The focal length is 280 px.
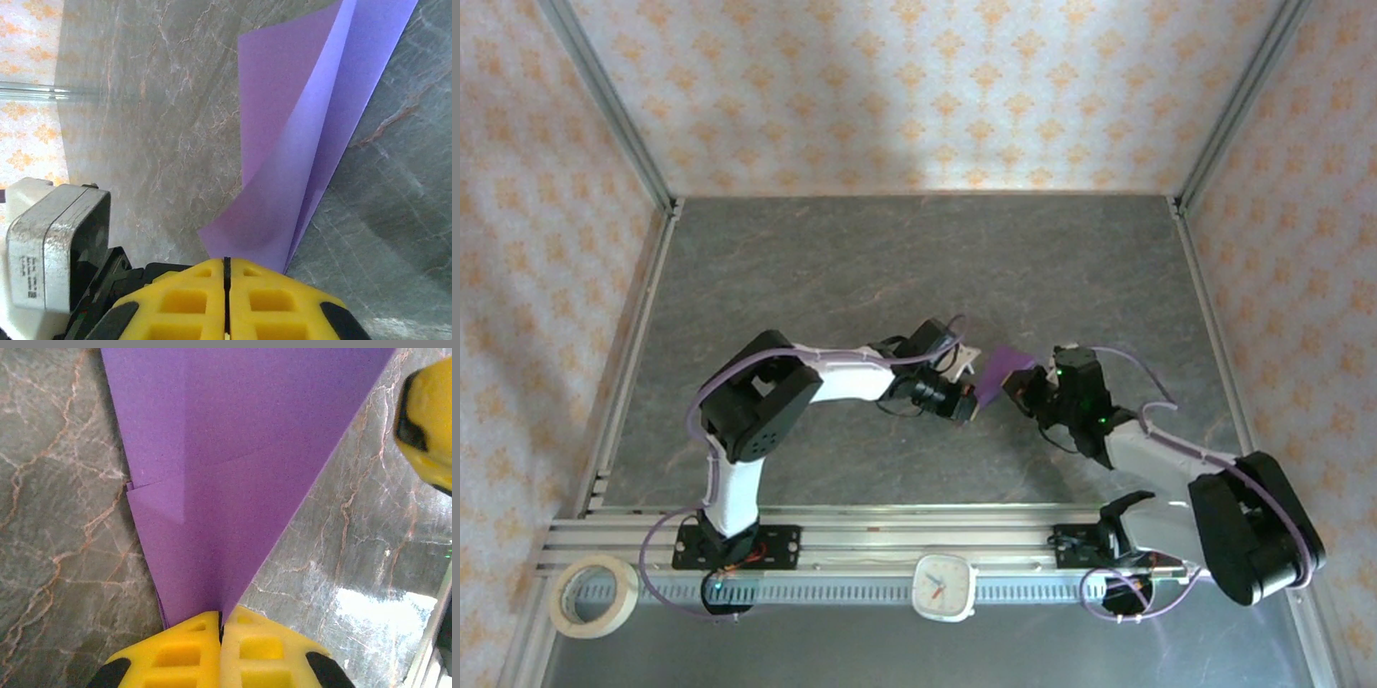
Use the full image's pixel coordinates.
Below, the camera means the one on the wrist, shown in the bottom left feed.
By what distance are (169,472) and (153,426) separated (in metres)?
0.013

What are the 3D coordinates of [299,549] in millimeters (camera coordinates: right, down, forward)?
(33, 14, 120)

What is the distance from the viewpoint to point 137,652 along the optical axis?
0.064 metres

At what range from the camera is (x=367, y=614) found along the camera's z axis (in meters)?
0.157

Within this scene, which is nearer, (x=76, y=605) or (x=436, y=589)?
(x=76, y=605)

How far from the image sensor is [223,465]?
0.084m

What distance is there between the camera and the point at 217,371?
78 millimetres

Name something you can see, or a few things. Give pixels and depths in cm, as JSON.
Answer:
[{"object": "paper", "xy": [226, 454], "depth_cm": 8.3}]

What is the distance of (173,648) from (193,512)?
0.122ft

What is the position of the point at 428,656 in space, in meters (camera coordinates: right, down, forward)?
(0.162, 0.108, 0.216)

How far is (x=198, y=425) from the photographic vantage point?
7.9 centimetres

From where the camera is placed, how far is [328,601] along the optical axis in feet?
0.441

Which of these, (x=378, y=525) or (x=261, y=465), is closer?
(x=261, y=465)

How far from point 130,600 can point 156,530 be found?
2.1 cm

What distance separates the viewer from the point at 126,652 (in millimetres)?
65

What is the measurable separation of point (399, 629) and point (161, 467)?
193mm

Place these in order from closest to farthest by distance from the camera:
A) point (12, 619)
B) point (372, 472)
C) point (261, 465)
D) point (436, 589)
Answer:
point (12, 619), point (261, 465), point (372, 472), point (436, 589)

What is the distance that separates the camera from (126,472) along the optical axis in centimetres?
7.6
